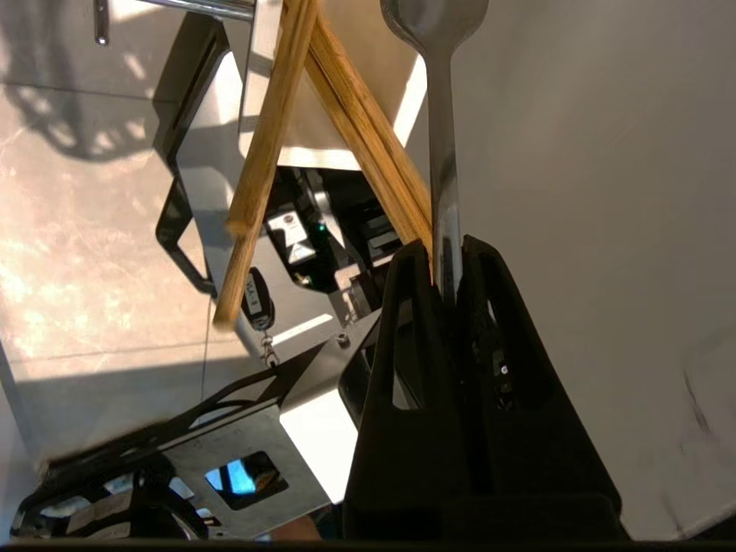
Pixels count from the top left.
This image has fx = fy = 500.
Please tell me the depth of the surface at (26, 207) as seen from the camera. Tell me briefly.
840 millimeters or so.
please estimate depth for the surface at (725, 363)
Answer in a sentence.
It's roughly 143 millimeters from the lens.
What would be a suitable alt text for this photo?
A black gripper holds a metal utensil beside some wooden sticks and machine parts in a sunlit room.
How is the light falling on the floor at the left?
Bright sunlight with strong shadows
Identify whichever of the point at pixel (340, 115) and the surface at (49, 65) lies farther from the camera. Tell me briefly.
Looks like the surface at (49, 65).
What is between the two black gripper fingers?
The handle of a metal utensil
